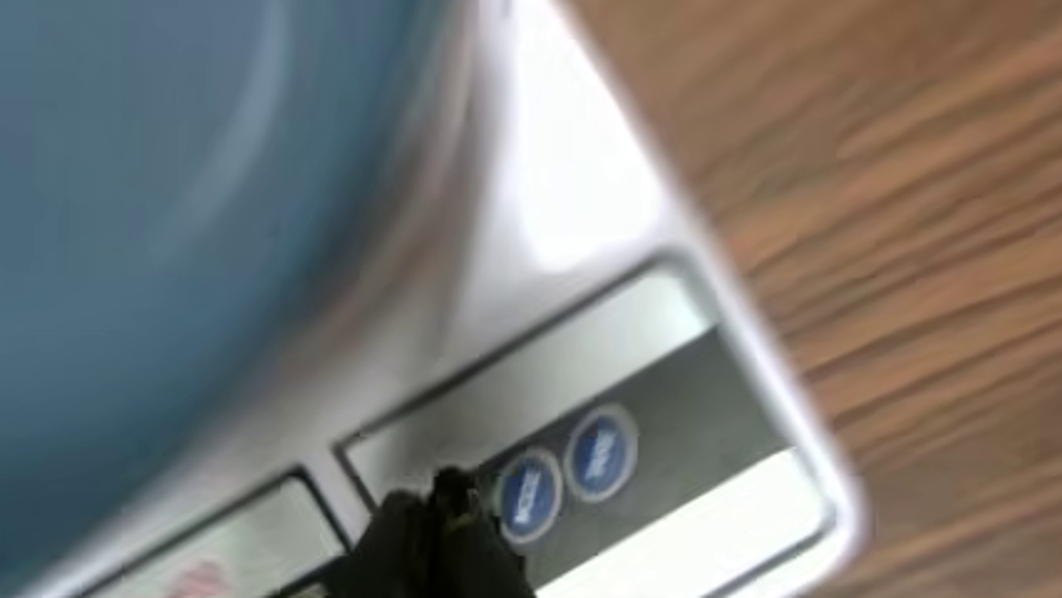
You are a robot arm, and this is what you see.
measured distance the blue button @ (601, 450) to the white scale @ (534, 348): 2.1cm.
the blue button @ (601, 450) - width: 1.2cm.
the blue button @ (601, 450) depth estimate: 13.6cm.
